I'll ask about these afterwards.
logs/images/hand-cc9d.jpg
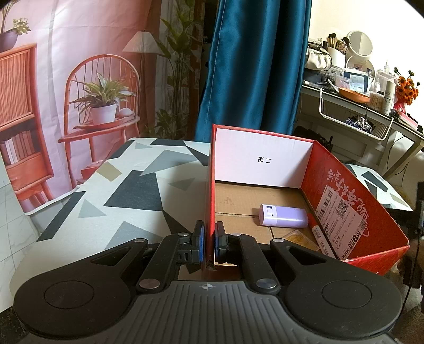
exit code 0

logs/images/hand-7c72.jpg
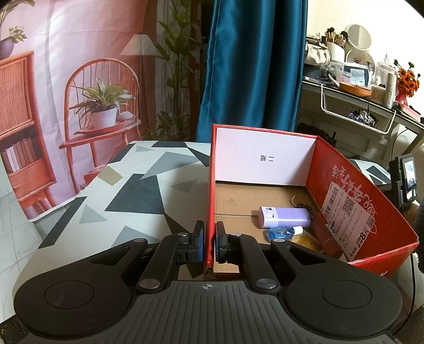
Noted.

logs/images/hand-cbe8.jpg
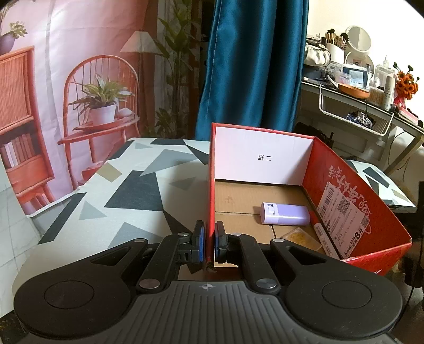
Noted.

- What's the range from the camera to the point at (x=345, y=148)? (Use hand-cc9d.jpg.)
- 108.7 cm
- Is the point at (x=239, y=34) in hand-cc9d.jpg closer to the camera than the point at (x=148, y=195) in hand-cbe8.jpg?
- no
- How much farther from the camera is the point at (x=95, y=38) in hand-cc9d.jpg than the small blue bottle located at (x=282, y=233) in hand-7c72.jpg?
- 28.8 cm
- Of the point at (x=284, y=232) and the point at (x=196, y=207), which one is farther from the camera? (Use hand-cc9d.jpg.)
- the point at (x=196, y=207)
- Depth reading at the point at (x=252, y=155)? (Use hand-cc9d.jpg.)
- 35.6 cm
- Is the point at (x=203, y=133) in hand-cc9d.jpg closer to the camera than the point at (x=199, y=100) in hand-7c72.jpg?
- yes
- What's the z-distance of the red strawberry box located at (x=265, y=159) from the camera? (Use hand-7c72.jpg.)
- 34.3 cm
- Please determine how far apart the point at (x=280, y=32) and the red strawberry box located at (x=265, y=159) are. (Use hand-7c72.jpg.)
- 60.7 cm
